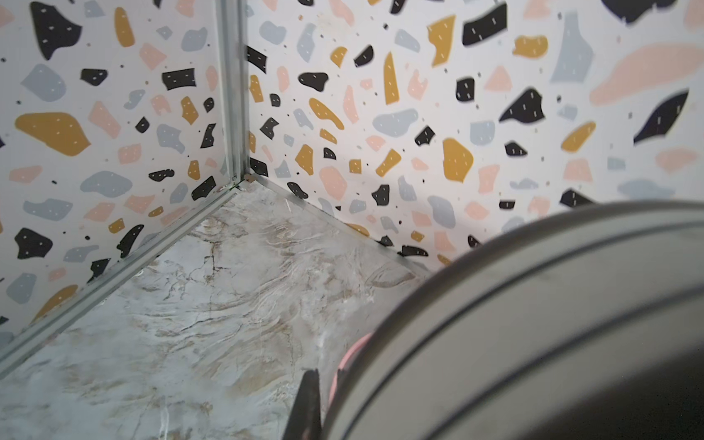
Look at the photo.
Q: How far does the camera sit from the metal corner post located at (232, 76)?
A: 43.7 cm.
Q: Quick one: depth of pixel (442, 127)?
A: Maybe 38.7 cm.
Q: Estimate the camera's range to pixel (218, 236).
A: Somewhere near 43.5 cm.
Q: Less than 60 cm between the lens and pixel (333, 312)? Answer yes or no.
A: yes
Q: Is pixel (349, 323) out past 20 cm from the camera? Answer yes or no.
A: yes
